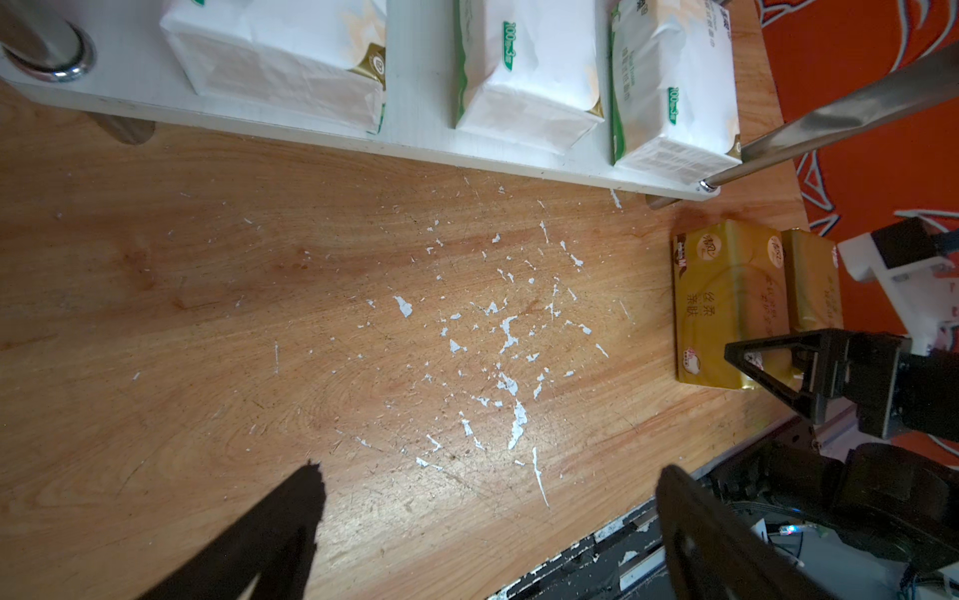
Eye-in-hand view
I need the distance between the fingertips and the gold box seen at (x=727, y=259). Measure in inches. Just the number.
=> 13.7
